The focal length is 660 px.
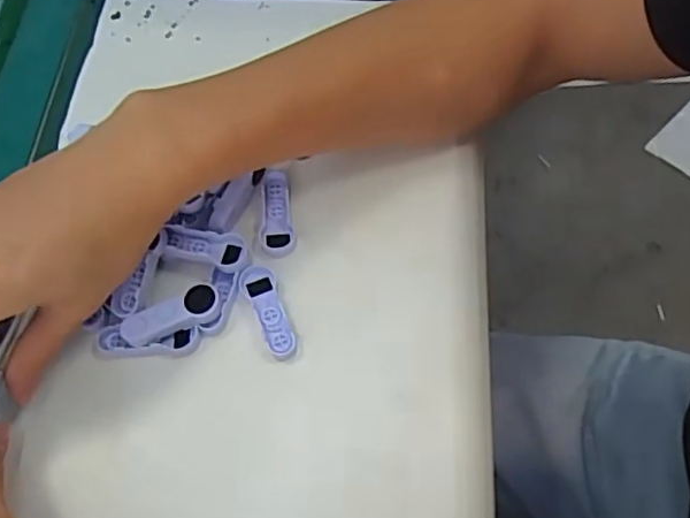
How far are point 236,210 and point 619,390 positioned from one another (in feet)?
1.00

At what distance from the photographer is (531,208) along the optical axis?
1.21 metres

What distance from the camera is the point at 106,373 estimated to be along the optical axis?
1.051 ft

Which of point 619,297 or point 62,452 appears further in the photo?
point 619,297

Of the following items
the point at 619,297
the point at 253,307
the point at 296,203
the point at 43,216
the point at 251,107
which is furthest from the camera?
the point at 619,297

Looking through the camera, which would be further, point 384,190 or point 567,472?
point 567,472

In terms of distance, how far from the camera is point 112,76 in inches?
16.99

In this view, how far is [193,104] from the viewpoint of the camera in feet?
0.95

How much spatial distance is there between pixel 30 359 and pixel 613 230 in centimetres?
110.9

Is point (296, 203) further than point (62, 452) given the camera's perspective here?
Yes

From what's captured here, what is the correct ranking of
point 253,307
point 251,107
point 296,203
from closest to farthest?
point 251,107
point 253,307
point 296,203

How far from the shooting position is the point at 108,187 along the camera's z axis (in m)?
0.27

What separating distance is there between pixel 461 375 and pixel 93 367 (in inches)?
7.20

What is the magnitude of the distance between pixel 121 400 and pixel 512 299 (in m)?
0.86

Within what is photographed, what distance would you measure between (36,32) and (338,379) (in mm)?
332

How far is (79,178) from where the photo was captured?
27.3 cm

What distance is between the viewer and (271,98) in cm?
30.2

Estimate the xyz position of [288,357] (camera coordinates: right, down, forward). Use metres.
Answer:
(-0.028, 0.048, 0.320)

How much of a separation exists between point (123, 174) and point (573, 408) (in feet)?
1.19

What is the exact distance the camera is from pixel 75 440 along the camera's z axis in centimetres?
30.5

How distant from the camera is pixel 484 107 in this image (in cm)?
35.7

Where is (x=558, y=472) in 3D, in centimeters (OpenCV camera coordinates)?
(15.3, 15.4, 47.9)

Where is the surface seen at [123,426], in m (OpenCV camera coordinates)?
(-0.106, 0.080, 0.308)
